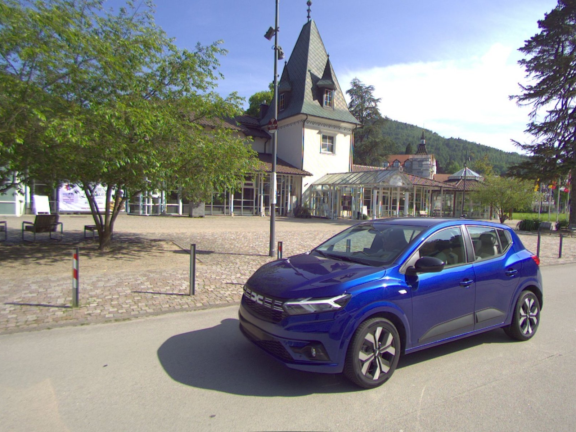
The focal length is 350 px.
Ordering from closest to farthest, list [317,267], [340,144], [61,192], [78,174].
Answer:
[317,267]
[78,174]
[61,192]
[340,144]

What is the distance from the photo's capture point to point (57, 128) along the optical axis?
21.2ft

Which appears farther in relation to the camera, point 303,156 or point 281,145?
point 281,145

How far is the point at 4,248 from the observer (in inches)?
356

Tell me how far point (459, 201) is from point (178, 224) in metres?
37.8

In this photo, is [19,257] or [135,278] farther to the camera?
[19,257]

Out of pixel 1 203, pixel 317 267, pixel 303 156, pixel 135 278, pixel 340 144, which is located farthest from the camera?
pixel 340 144

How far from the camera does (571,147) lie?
24.7 m

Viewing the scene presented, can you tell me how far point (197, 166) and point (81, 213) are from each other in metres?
12.9

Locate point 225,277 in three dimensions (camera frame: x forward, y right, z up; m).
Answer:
(7.42, -1.31, -1.23)

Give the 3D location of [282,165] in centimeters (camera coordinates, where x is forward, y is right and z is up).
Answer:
(2817, -44, 388)

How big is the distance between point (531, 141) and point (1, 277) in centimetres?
3176

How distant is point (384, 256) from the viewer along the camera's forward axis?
154 inches

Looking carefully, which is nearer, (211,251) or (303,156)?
(211,251)

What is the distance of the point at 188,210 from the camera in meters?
22.9

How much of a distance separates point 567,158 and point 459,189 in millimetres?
19664

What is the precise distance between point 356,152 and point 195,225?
4174 centimetres

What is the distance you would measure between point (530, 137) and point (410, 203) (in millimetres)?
11740

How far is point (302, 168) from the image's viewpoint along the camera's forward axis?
2894 centimetres

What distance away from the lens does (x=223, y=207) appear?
26.7 meters

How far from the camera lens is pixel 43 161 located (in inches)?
334

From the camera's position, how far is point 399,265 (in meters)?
3.56

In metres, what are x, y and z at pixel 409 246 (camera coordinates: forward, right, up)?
(5.00, 1.72, -0.42)
